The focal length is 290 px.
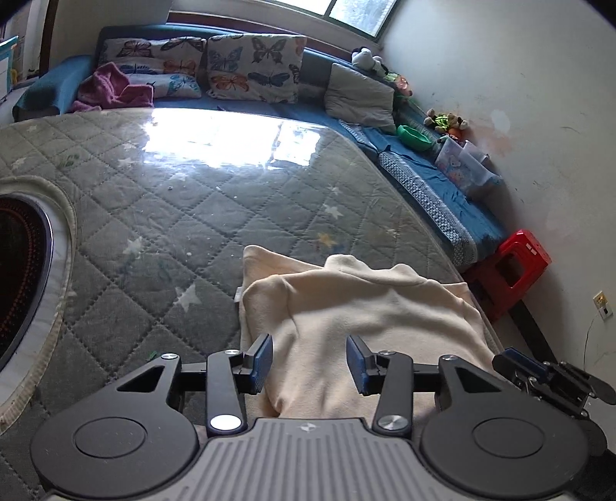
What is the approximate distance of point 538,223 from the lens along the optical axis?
1407 mm

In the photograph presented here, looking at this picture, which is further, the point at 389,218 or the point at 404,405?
the point at 389,218

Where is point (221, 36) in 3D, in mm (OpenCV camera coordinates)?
(-503, -1353, 1173)

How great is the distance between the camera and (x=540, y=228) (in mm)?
1400

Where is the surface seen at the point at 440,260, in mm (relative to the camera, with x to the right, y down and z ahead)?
(195, -16, 391)

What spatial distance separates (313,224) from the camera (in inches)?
12.98

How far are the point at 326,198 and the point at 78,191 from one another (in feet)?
1.024

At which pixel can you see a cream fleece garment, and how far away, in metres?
[366, 308], 0.233 metres

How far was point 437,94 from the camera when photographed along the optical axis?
73.97 inches

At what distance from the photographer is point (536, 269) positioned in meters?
1.237

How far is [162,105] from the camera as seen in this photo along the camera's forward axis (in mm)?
1056

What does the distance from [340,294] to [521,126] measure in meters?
2.080

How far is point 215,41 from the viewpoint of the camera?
116.0 cm

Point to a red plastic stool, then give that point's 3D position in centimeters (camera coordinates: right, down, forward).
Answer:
(512,270), at (123.3, -0.6, 140.9)

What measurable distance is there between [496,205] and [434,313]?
6.272ft

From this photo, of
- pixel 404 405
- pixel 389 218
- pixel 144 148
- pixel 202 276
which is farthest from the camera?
pixel 389 218

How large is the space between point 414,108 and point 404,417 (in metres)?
2.502

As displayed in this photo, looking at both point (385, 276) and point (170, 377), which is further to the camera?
point (385, 276)

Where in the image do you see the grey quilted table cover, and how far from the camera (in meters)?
(193, 216), 0.268 meters

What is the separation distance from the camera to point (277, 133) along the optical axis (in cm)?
45.9
